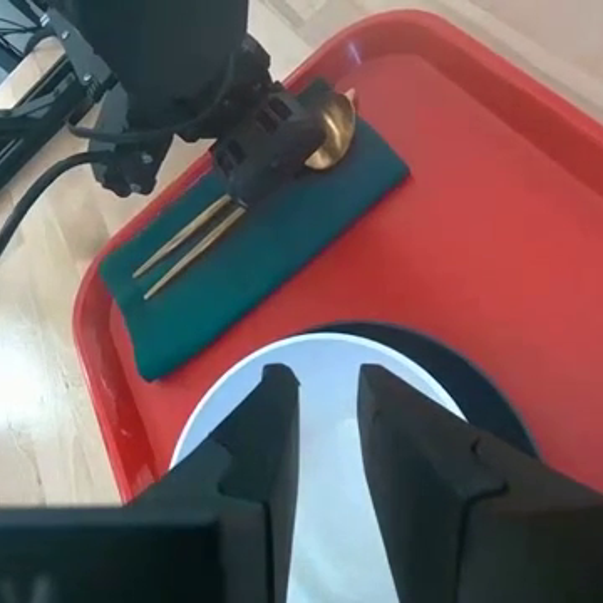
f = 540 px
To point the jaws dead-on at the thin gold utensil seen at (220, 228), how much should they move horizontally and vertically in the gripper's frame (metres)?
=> 0.056 to the left / 0.037 down
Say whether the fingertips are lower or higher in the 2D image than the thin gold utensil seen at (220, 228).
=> lower
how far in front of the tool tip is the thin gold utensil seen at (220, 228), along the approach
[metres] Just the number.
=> 0.306
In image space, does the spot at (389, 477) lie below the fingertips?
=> yes
